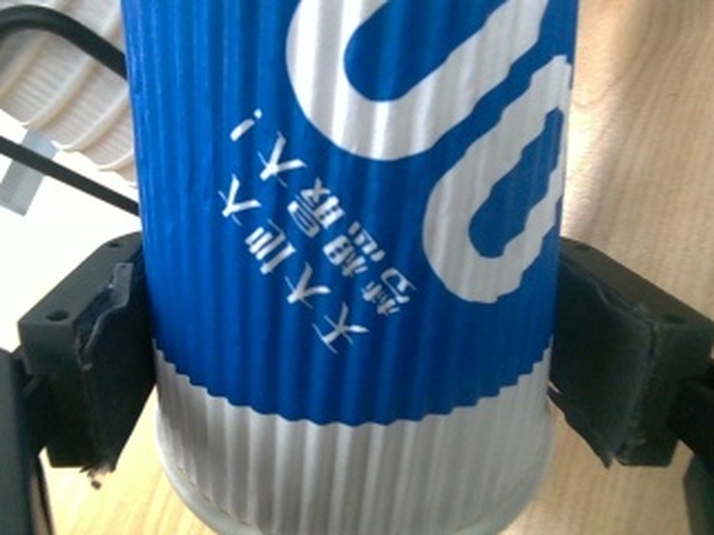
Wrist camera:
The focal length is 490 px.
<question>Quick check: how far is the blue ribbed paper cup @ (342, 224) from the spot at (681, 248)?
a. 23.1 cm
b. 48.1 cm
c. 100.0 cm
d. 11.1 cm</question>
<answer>d</answer>
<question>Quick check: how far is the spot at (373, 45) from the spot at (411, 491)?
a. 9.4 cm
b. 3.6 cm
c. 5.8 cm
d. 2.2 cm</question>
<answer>c</answer>
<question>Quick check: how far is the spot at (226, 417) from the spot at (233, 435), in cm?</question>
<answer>0.3 cm</answer>
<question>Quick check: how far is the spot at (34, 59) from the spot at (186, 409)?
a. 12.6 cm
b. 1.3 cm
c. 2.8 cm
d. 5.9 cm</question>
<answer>a</answer>
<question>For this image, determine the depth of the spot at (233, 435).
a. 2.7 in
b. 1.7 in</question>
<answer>a</answer>
